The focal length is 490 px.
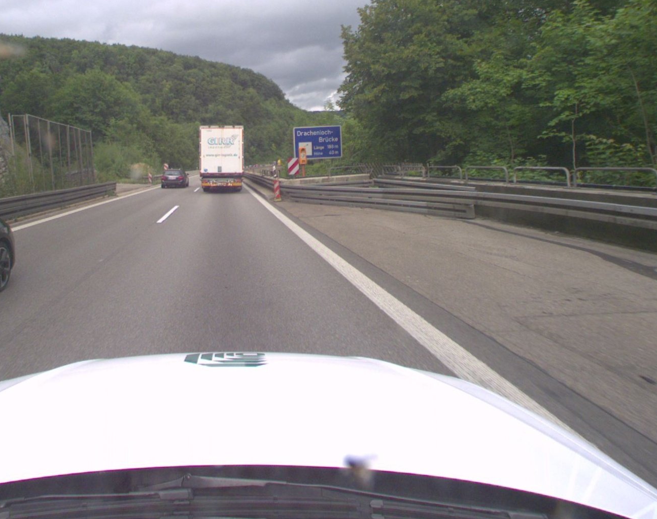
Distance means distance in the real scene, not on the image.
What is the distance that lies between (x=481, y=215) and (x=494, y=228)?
2.32m

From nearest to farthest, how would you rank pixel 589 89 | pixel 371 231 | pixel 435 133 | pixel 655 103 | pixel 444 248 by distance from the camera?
pixel 444 248
pixel 371 231
pixel 655 103
pixel 589 89
pixel 435 133

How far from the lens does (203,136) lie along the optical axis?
26.1 meters

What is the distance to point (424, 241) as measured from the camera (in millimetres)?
10018

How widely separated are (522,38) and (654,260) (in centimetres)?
1552

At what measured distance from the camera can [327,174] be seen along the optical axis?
23469mm

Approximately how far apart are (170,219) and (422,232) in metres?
7.09

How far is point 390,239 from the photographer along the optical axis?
10404 mm

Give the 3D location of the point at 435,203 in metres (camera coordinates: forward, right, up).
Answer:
(14.33, 2.75, 1.58)

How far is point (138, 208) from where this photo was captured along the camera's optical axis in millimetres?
17149

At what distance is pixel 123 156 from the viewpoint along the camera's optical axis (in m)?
53.6

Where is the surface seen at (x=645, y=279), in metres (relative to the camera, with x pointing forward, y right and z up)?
(7.01, 3.64, -0.14)

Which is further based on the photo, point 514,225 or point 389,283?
point 514,225

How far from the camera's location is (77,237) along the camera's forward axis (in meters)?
10.1

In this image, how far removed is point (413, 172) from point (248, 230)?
940 centimetres

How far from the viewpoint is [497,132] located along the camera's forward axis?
22.3 meters

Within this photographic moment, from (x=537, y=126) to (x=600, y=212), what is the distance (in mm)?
13712

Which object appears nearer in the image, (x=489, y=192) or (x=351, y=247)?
(x=351, y=247)

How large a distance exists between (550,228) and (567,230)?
54cm

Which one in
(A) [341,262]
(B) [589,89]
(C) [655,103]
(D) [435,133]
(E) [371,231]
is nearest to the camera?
(A) [341,262]

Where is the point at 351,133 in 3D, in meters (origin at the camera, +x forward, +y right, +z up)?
(37.68, 1.59, 9.45)

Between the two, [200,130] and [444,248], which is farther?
[200,130]

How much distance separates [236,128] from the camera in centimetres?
2637
